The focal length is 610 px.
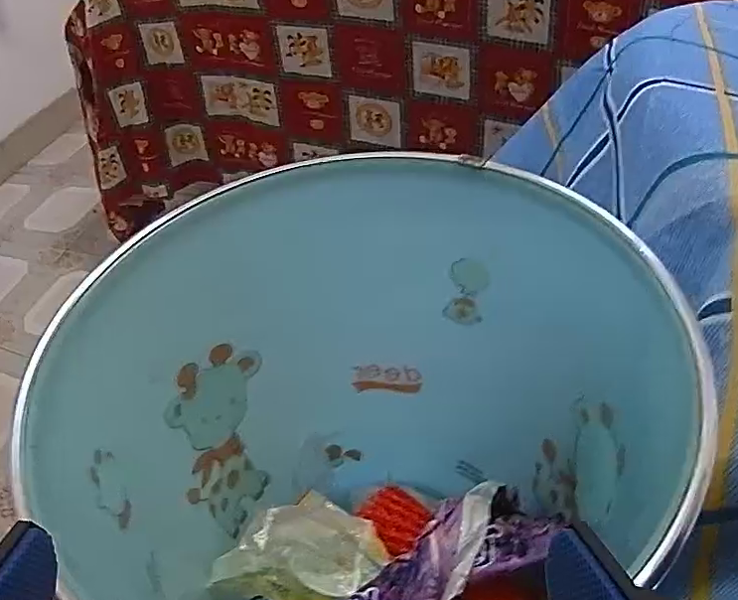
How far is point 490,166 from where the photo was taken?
24.6 cm

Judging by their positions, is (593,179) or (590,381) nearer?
(590,381)

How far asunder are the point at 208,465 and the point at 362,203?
15.0cm

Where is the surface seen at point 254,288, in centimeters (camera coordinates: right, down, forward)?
(-5.2, -0.6, 27.9)

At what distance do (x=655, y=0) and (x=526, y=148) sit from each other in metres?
0.335

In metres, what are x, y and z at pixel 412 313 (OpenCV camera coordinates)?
(0.022, 0.006, 0.305)

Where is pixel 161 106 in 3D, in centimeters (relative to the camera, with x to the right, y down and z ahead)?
(-34.3, -33.5, 96.5)

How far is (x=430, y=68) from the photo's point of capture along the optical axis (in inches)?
30.07

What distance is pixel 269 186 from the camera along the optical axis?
255mm

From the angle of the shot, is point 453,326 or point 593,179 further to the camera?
point 593,179

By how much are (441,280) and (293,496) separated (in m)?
0.159

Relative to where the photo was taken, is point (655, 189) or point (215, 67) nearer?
point (655, 189)

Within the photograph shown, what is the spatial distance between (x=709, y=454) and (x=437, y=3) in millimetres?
689

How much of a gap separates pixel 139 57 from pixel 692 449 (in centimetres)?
99.1

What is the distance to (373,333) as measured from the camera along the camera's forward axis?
12.47 inches

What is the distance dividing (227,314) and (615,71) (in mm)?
272

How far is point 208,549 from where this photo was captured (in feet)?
0.944

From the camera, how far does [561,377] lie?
26.7 centimetres

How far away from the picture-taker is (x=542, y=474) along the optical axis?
0.301m

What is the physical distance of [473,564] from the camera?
27.2 centimetres

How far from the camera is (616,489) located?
21.6cm

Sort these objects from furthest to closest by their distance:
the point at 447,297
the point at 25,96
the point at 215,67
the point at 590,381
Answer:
the point at 25,96, the point at 215,67, the point at 447,297, the point at 590,381

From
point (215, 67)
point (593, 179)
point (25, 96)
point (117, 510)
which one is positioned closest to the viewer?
point (117, 510)
